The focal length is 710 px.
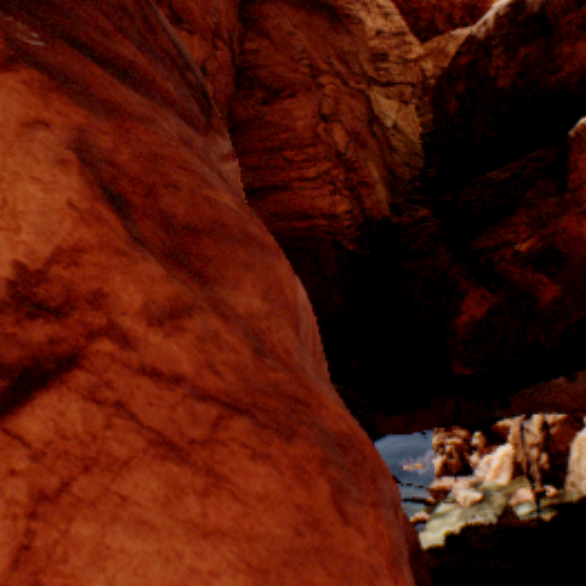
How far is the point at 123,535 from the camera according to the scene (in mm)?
6609

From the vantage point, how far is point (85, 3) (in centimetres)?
1158

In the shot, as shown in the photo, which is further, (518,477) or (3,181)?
(518,477)

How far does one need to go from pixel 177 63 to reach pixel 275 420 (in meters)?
8.10

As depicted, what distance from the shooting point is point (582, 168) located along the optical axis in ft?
60.5

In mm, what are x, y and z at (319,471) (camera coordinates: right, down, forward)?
(210, 1928, 8581)

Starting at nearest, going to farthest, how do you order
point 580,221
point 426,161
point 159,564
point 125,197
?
point 159,564 < point 125,197 < point 580,221 < point 426,161

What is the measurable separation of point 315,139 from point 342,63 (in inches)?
150

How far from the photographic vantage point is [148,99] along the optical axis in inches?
439

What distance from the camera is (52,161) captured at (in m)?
7.89

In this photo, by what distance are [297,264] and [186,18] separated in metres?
8.29

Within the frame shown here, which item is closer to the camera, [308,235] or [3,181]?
[3,181]

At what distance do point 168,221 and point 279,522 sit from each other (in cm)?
378

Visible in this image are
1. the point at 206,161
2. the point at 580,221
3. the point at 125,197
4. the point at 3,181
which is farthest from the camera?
the point at 580,221

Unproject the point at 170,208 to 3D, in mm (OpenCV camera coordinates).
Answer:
(-1633, -1128, 9202)

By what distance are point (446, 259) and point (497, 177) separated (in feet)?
12.3

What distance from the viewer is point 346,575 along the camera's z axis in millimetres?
8243

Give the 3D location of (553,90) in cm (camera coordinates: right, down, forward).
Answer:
(730, -598, 2167)

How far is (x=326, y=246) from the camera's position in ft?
75.1

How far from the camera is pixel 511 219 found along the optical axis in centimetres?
1972

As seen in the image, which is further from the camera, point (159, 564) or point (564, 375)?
point (564, 375)

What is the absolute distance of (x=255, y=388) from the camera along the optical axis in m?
8.76

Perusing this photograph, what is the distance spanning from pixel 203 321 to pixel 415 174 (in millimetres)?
19936
